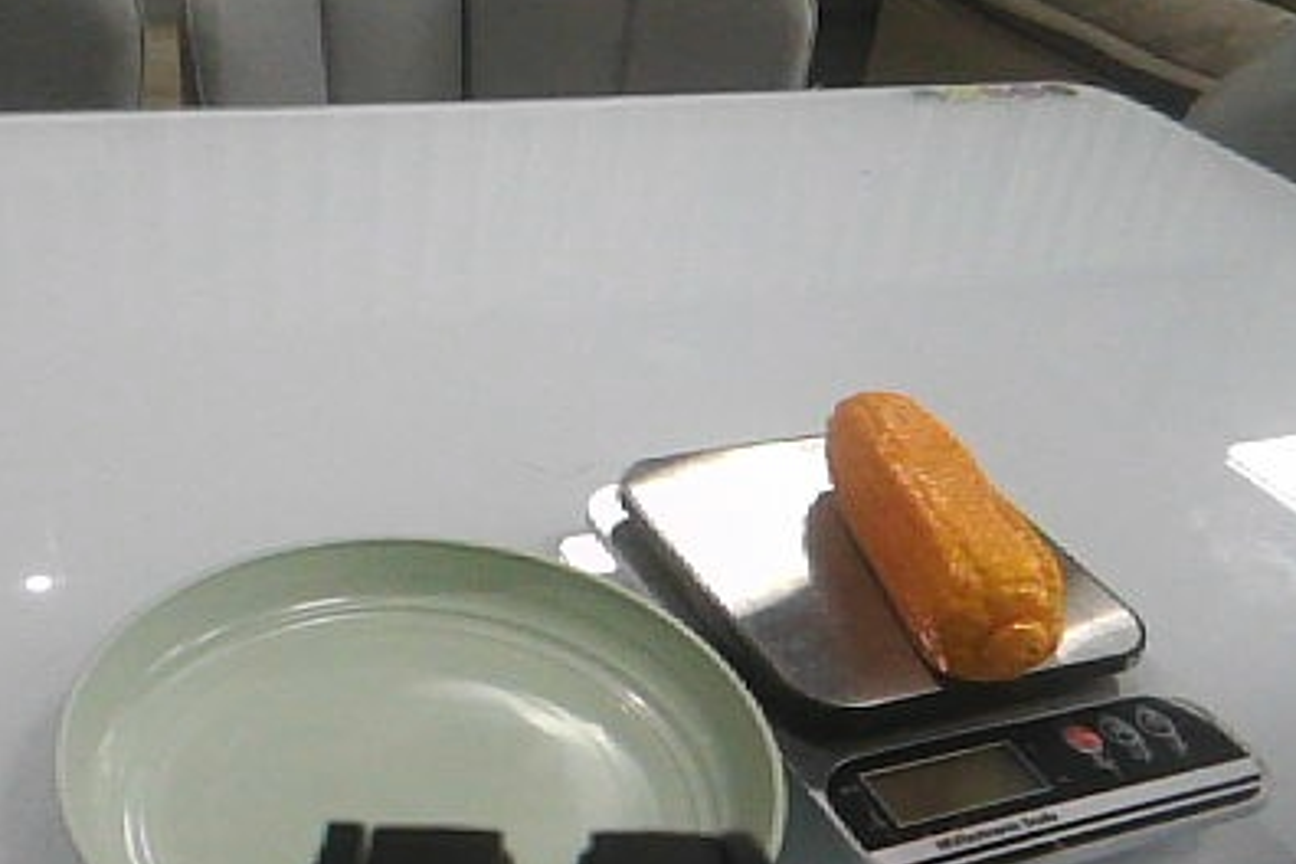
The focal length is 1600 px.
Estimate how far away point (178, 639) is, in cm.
47.5
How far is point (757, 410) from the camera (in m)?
0.684
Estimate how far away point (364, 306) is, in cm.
72.1
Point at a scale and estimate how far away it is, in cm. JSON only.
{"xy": [960, 787], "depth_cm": 46.0}
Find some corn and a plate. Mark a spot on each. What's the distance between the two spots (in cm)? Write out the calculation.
Corn: at (970, 574), depth: about 46.2 cm
Plate: at (387, 682), depth: about 49.2 cm
Offset across the image: about 17.4 cm
Depth offset = 49.2 - 46.2 = 3.0 cm
Total distance = sqrt(offset across the image^2 + depth offset^2) = sqrt(17.4^2 + 3.0^2) = 17.7 cm
